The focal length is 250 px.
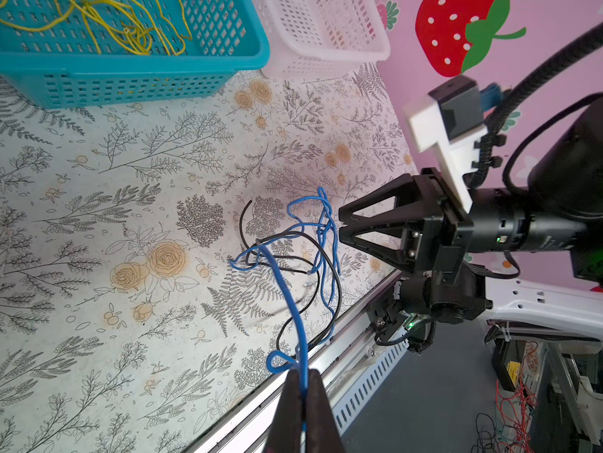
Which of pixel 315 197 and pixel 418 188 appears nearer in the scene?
pixel 418 188

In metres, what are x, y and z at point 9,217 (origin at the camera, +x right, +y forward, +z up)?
(-0.264, 0.231, 0.008)

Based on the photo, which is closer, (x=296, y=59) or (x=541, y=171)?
(x=541, y=171)

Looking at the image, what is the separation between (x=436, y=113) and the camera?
0.18 meters

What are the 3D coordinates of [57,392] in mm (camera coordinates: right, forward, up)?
(-216, 220, -137)

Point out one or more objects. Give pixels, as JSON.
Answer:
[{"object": "blue cable", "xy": [285, 291]}]

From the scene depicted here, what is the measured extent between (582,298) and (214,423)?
50.1 cm

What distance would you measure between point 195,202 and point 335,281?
24.0 centimetres

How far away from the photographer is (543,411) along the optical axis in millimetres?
726

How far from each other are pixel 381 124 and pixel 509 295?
412mm

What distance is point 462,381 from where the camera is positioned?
54.6 cm

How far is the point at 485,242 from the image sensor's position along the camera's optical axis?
8.74 inches

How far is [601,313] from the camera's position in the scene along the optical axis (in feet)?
1.06

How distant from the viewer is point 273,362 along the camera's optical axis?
1.084 feet

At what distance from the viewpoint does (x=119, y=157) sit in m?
0.29

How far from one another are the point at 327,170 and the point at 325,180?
0.85 inches

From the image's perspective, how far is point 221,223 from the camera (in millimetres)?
335
